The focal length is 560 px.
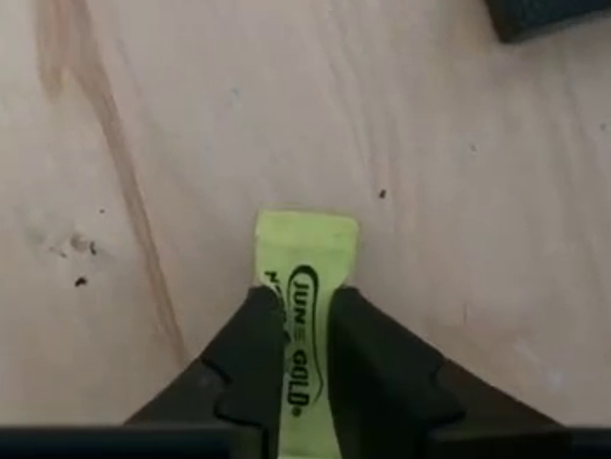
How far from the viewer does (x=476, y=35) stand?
0.390 feet

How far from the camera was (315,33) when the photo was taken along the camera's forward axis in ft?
0.38

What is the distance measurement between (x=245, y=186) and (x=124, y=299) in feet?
0.11

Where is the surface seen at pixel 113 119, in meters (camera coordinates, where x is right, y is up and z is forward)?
(-0.039, 0.022, 0.111)

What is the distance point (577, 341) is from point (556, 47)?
59 millimetres

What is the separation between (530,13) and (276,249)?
69 mm

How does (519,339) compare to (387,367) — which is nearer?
(387,367)

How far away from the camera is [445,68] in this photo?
0.12m

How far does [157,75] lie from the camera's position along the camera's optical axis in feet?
0.37

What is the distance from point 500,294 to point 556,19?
55 mm

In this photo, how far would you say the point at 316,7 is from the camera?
0.381 ft

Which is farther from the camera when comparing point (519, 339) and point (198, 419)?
point (519, 339)

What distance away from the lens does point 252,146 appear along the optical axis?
0.370 feet

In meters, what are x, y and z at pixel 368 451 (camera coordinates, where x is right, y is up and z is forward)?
(0.008, -0.029, 0.077)

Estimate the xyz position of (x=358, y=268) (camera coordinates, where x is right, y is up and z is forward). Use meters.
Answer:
(0.010, -0.008, 0.113)

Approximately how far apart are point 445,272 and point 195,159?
0.178 ft

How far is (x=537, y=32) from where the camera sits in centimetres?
11.6

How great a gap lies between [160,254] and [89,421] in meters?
0.04

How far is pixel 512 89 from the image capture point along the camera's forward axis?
11.9cm

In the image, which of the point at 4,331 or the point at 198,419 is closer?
the point at 198,419

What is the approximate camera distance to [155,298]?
109 mm
